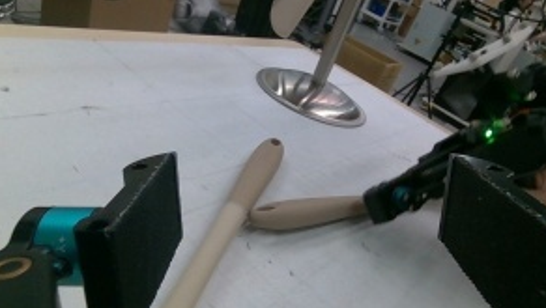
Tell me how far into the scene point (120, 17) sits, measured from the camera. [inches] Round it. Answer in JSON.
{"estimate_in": 70}

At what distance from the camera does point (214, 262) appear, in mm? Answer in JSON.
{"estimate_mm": 219}

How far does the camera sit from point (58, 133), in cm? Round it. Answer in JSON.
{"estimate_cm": 27}

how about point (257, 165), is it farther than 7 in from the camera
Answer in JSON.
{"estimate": true}

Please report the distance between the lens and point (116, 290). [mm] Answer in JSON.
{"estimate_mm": 71}

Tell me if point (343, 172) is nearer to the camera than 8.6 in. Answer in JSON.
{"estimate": false}

